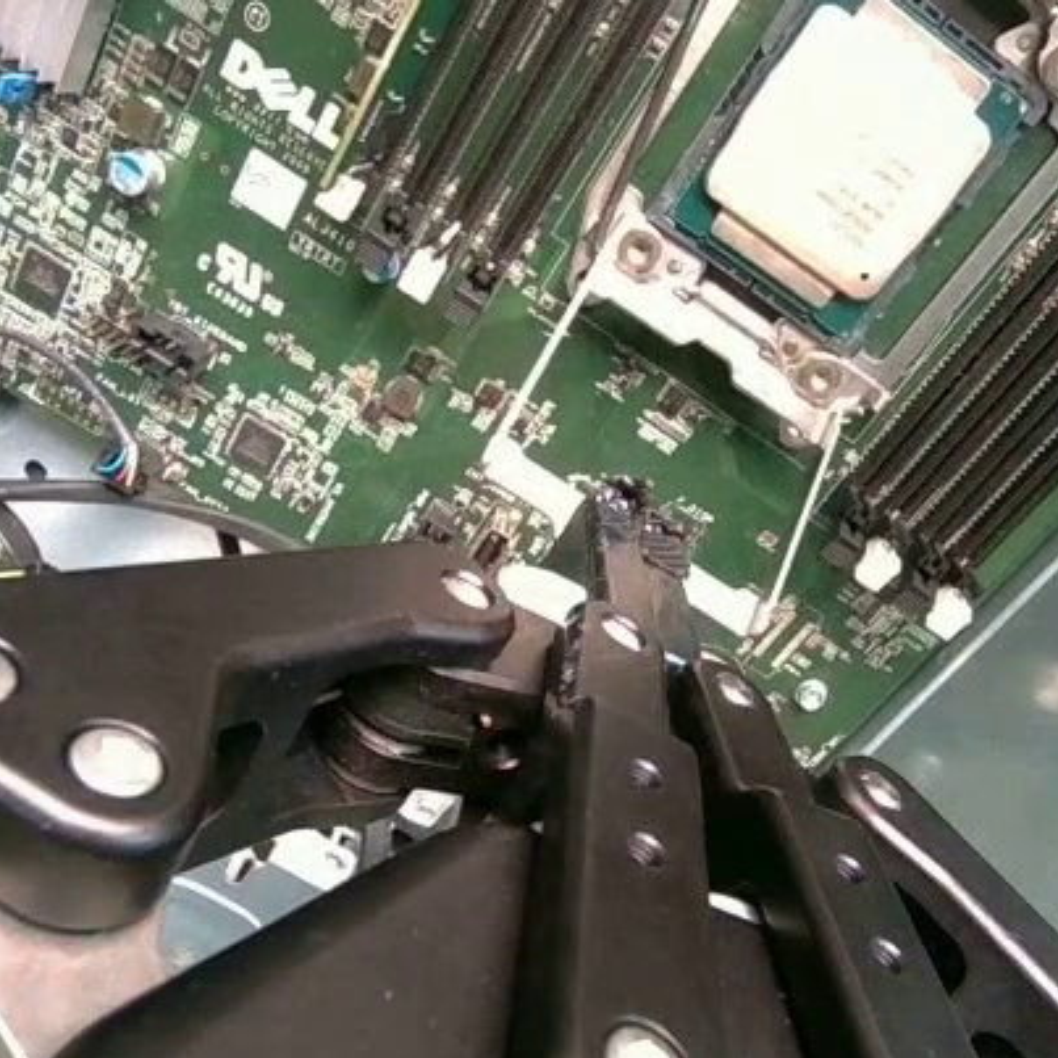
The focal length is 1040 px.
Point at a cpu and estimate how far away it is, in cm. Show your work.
Location: (854, 161)
Edge pixels: (761, 87), (941, 218)
Apparent size = √((941 − 761)² + (218 − 87)²) = 223 px
Actual size ≈ 4.3 cm
Depth = focal length × actual size / apparent size = 1040 × 4.3 / 223 = 20.1 cm
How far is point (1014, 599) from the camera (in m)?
0.239
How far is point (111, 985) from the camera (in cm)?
6.7
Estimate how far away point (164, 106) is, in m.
0.211
